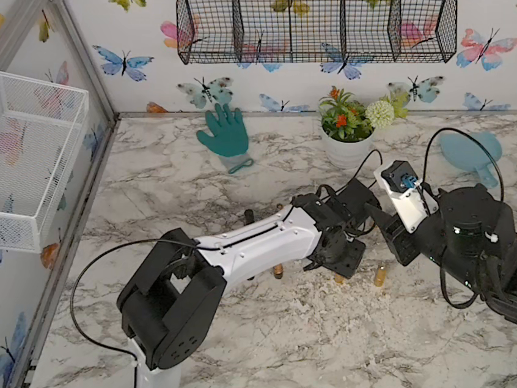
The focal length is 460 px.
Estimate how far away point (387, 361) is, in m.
0.842
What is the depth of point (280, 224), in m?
0.598
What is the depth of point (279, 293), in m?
0.923
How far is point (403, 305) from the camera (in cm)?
90.8
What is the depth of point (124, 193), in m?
1.077
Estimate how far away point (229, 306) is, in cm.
90.2
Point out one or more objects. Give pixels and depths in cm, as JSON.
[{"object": "white flower pot", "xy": [348, 155], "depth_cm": 107.4}, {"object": "artificial flower plant", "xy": [343, 117], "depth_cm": 100.0}]
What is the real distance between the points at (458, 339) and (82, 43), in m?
1.036
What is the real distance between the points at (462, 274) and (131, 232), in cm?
73.9
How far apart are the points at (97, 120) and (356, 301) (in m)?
0.820
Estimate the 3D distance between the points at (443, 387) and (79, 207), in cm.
88.9
